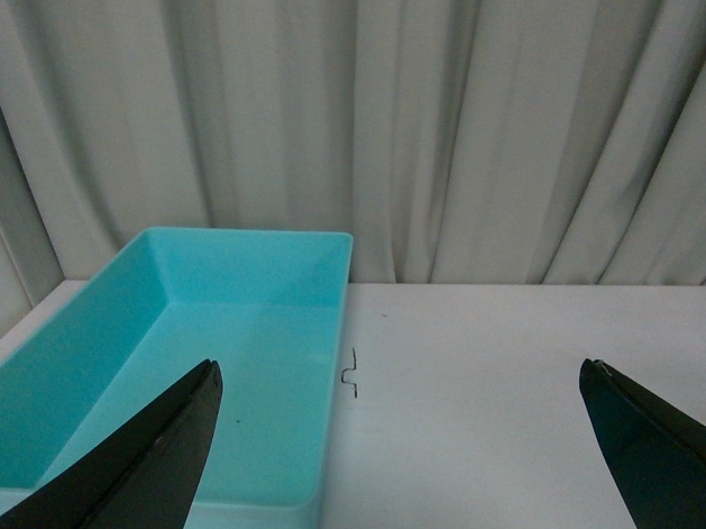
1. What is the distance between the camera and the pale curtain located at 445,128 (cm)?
50.3
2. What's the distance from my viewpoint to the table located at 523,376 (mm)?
460
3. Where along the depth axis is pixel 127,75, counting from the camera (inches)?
18.2
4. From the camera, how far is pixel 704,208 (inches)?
20.9
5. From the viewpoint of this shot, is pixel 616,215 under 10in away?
No.
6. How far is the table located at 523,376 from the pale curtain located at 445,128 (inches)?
11.1
